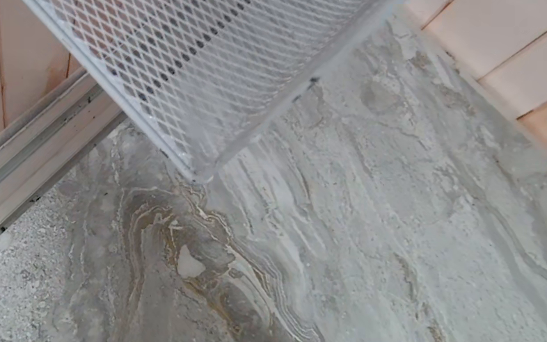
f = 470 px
Can you tell how far the spot at [213, 130] is from the camera?
about 20.0cm
How long would a straight line from the spot at [213, 130] to the spot at [321, 310] be?
about 19.3cm
distance camera the spot at [242, 94]
about 21.3cm
Is the spot at [321, 310] or is the spot at [431, 116] the farther one from the camera?
the spot at [431, 116]
How far apart, point to point, are the spot at [242, 94] and the spot at [431, 116]?
about 28.7cm
If I'm looking through this camera, how far away is the spot at [512, 61]?
about 50.3cm
Need depth of the spot at [422, 213] from the camera.
about 42.1cm
Say the depth of the spot at [420, 82].
about 47.5cm
